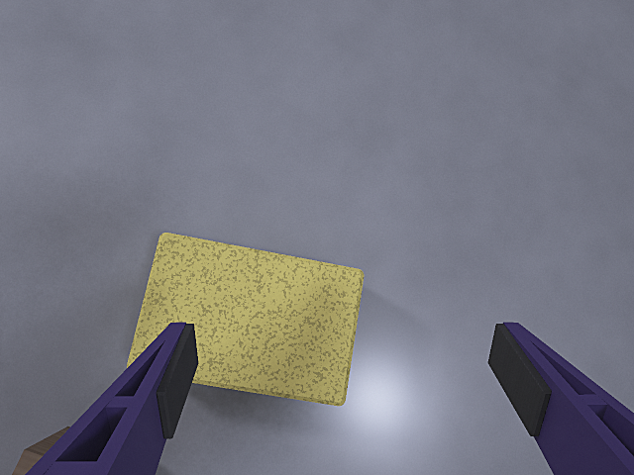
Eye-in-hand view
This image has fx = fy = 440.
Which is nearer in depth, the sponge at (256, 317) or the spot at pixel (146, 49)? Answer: The sponge at (256, 317).
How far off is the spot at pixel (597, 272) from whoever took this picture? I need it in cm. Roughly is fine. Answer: Approximately 26 cm.
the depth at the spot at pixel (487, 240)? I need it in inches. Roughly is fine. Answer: Approximately 10 in.
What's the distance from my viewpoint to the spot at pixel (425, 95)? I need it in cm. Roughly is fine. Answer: Approximately 27 cm.
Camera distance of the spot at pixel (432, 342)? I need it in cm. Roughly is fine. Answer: Approximately 24 cm.
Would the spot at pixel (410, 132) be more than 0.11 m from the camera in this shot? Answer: Yes.
